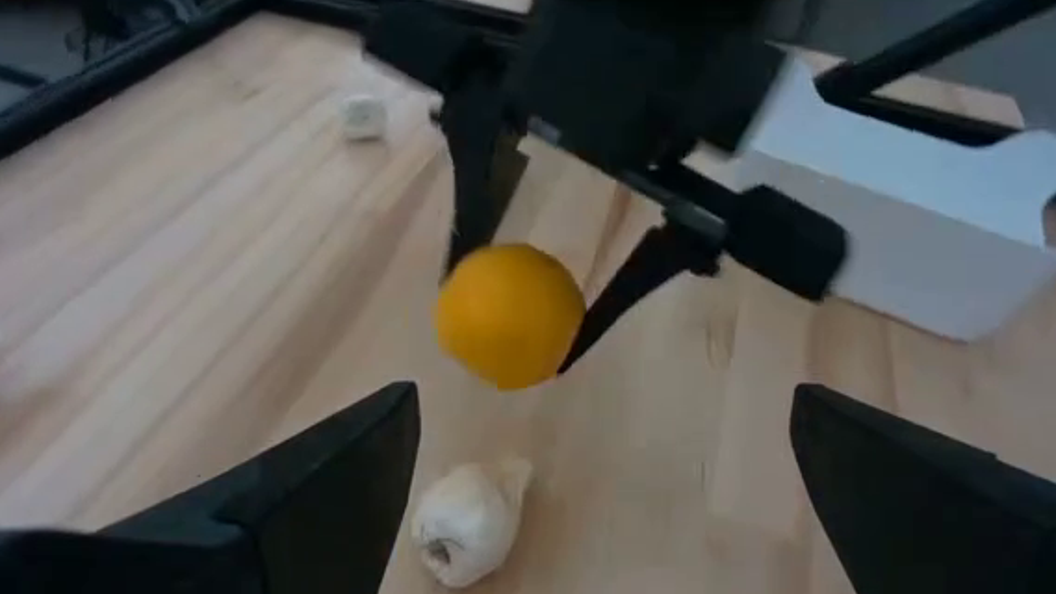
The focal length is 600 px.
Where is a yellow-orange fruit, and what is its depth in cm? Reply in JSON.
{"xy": [511, 316], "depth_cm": 20.0}
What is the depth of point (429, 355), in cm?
31.8
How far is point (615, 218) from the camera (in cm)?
40.9
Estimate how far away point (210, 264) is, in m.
0.346
